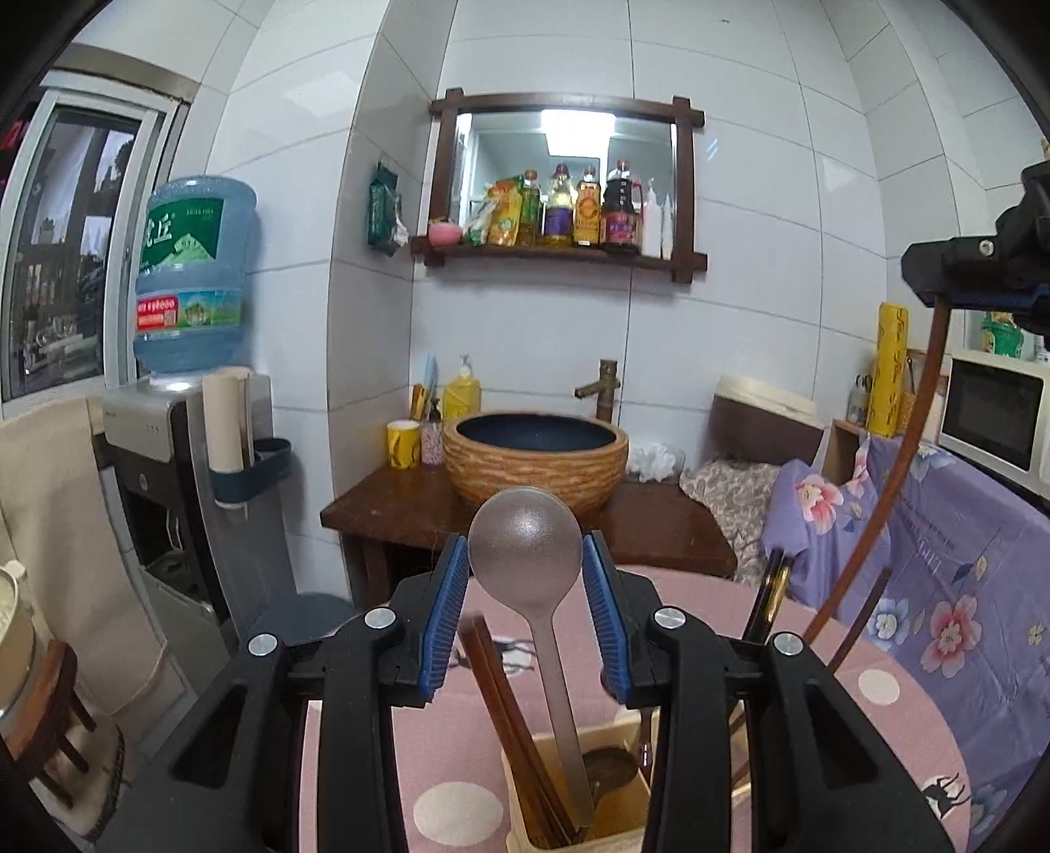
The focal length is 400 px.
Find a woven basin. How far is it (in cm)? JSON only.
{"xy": [493, 451], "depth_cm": 67.6}
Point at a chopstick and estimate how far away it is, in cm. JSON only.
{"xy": [504, 715], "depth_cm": 14.9}
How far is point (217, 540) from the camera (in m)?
0.59
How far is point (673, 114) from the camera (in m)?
0.78
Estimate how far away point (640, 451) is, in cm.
101.4
